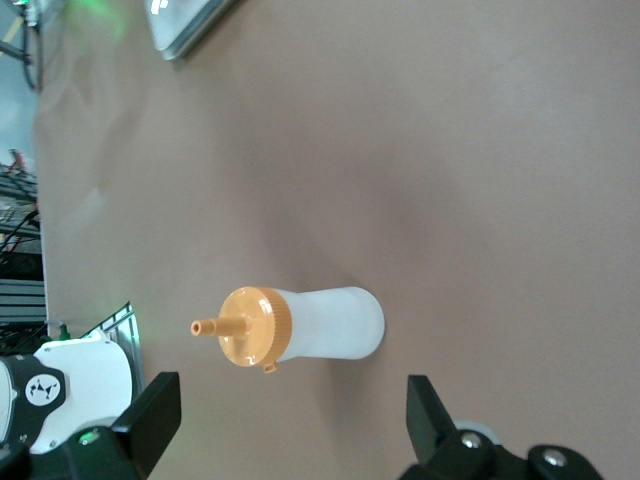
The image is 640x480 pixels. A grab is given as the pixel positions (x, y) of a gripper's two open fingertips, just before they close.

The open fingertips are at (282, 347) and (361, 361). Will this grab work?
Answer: No

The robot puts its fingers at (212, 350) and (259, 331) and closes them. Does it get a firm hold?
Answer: Yes

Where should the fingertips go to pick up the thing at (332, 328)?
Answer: [[215, 290], [236, 373]]

